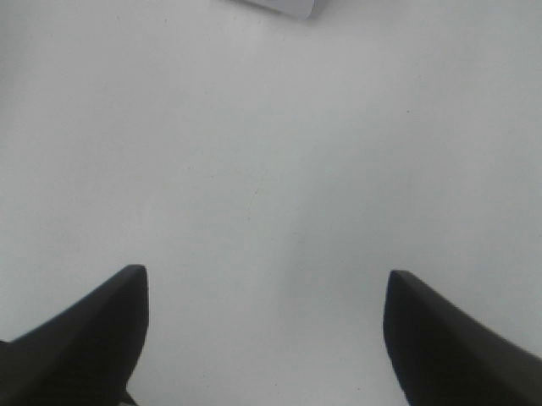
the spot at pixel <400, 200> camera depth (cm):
36
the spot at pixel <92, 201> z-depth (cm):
34
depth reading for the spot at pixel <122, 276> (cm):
11
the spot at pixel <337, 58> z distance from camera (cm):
38
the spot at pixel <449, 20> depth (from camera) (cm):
39
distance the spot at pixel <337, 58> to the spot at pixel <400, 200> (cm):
14
